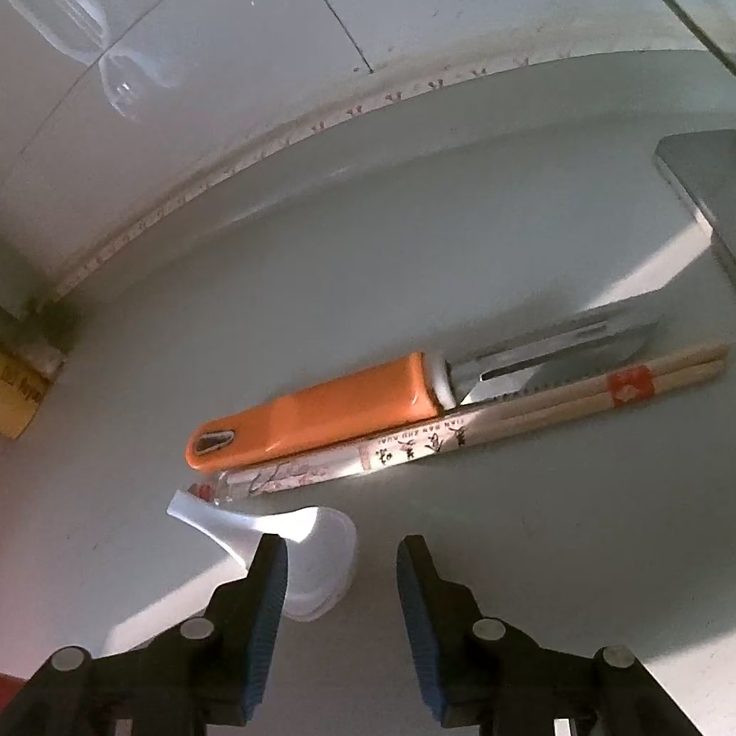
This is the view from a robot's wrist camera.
What gripper opening do I need for the orange peeler? In cm, please. Answer in JSON.
=> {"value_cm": 2.4}
the depth at the white scoop? In cm, please. Answer in JSON.
=> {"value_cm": 14.3}
Please compute the straight-line distance between the orange peeler at pixel (x=419, y=387) and the white scoop at pixel (x=320, y=538). In cm, please. Answer in JSON.
=> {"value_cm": 6.0}
